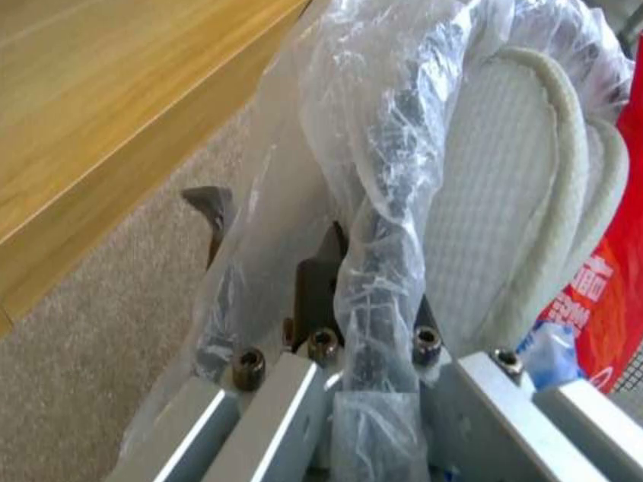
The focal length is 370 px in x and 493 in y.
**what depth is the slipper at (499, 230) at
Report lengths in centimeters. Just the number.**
13.8

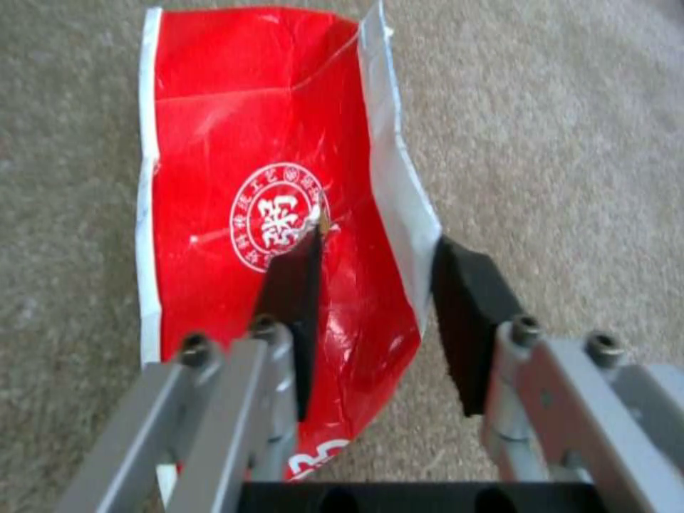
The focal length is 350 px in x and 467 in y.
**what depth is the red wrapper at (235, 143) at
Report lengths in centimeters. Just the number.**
13.8

